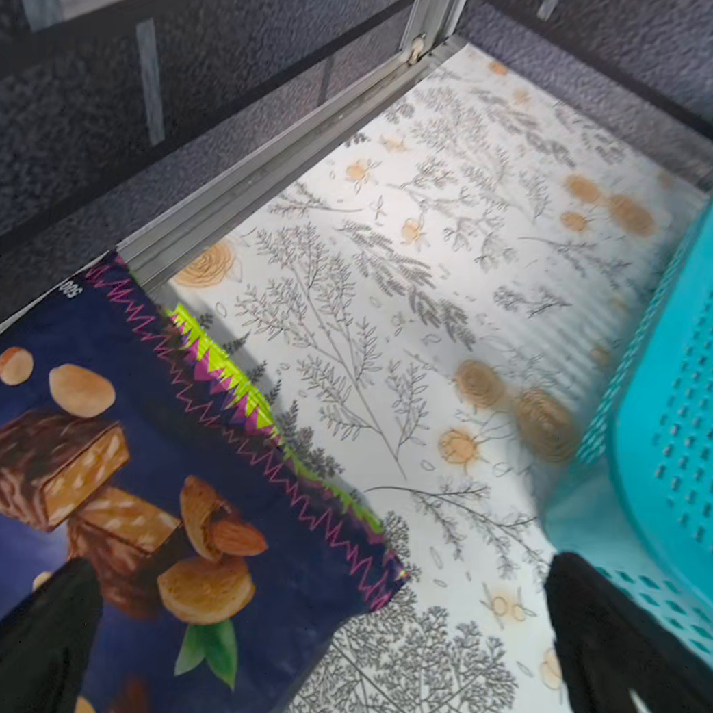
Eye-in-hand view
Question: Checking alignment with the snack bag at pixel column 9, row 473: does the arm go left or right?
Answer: left

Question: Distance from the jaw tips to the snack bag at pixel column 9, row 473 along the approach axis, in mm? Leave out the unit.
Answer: 52

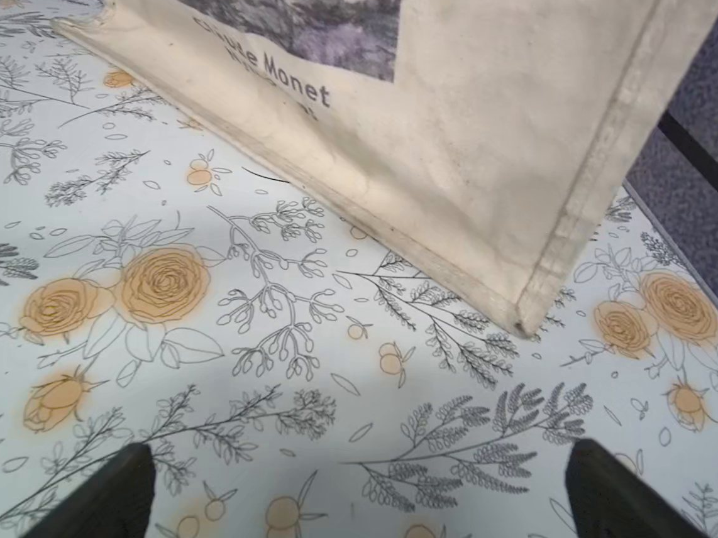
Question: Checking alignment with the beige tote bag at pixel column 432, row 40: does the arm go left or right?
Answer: right

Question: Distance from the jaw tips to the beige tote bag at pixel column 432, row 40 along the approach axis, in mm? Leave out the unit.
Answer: 125

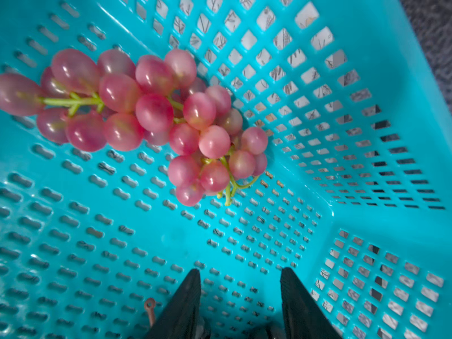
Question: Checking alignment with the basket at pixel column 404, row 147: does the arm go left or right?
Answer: right

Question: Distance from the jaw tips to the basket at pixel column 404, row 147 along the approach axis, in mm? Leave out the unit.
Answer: 34

